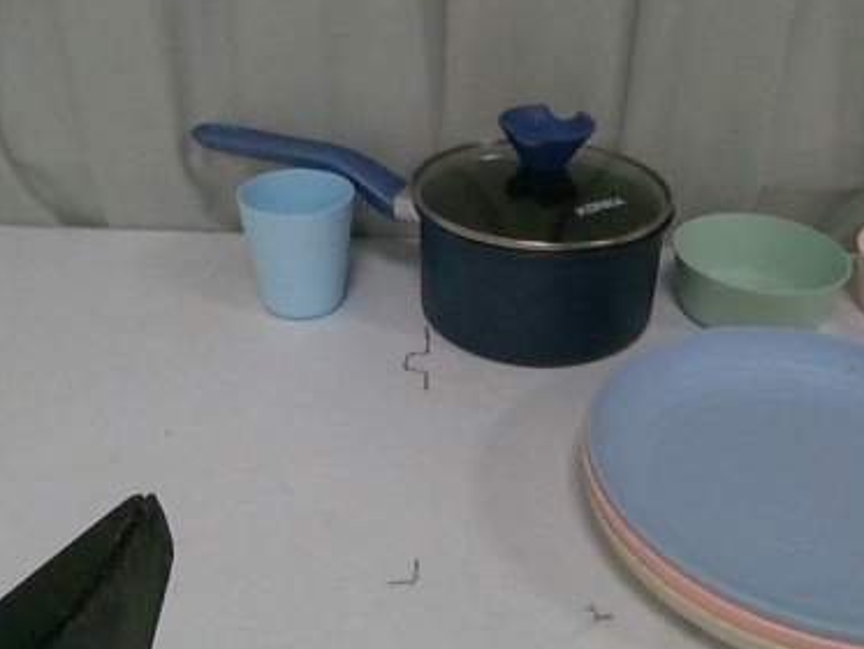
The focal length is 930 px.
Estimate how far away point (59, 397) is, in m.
0.547
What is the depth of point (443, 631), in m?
0.401
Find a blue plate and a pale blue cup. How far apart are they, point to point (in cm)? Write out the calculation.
Blue plate: at (779, 460), depth ~ 49.0 cm
Pale blue cup: at (295, 209), depth ~ 63.3 cm
Difference in the image plane ~ 31.6 cm
Depth difference = 63.3 - 49.0 = 14.3 cm
Total distance = sqrt(difference in the image plane**2 + depth difference**2) = sqrt(31.6**2 + 14.3**2) = 34.7 cm
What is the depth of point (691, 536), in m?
0.442
